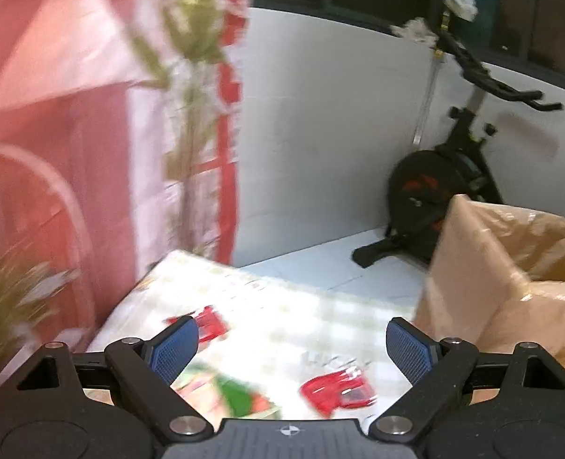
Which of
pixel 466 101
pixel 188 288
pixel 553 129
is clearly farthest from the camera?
pixel 466 101

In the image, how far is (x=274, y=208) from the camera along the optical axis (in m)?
1.381

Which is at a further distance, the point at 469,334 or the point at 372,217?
the point at 372,217

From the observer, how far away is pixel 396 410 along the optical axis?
63mm

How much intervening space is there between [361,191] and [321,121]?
17.85 inches

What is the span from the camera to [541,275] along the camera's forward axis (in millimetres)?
429

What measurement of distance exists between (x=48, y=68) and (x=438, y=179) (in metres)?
1.386

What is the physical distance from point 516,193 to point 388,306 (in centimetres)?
115.8

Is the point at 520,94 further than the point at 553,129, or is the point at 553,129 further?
the point at 553,129

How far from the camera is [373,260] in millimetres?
1546

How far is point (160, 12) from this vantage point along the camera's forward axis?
0.415 metres

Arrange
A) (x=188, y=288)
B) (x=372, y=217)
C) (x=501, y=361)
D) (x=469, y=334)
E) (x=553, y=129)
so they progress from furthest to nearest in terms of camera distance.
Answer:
(x=372, y=217)
(x=553, y=129)
(x=188, y=288)
(x=469, y=334)
(x=501, y=361)

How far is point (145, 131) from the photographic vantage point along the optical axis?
48.3cm

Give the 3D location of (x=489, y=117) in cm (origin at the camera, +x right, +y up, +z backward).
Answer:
(93.0, 51.3, -133.7)

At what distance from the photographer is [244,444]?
0.177ft

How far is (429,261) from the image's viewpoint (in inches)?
59.67

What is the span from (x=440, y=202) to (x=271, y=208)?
2.290 feet

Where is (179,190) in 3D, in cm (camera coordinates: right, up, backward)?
(-19.1, 7.3, -63.4)

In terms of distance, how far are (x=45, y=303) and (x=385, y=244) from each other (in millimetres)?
1457

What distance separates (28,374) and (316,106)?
130.3 centimetres

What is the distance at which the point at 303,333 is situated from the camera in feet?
1.581

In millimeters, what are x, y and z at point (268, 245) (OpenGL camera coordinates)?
(-58, -66, -1455)
